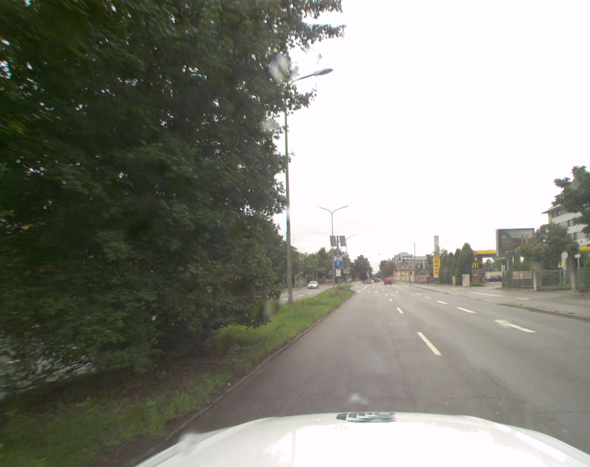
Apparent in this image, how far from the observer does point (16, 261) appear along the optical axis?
4344 mm

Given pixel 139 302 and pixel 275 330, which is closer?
pixel 139 302

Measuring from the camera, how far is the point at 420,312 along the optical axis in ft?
51.3

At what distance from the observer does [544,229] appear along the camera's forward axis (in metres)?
29.8

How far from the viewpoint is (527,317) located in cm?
1233

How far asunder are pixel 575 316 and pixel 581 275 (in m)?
10.0

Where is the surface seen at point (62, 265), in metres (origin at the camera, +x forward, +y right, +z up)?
(4.85, -2.69, -0.41)

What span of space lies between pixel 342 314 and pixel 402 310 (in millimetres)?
3327

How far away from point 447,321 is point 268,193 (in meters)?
8.69

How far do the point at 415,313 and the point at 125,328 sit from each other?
43.8ft

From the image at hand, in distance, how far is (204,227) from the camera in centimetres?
571

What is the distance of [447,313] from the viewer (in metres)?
14.9

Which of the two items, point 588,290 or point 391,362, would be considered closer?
point 391,362

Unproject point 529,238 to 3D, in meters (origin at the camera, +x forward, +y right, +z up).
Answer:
(32.93, 23.75, -0.27)

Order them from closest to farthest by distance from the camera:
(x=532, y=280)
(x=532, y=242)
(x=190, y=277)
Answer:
(x=190, y=277), (x=532, y=280), (x=532, y=242)

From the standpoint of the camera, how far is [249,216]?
23.7 feet

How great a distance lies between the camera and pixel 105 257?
4984 mm

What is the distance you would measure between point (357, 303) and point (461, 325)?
11.5 m

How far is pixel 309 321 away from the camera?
11579 millimetres

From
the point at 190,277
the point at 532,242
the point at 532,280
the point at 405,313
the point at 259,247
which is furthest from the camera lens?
the point at 532,242

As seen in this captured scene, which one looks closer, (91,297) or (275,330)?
(91,297)

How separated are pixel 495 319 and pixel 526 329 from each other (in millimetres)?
2640

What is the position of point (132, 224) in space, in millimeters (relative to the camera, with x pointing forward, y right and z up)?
(4862, -1912, 78)
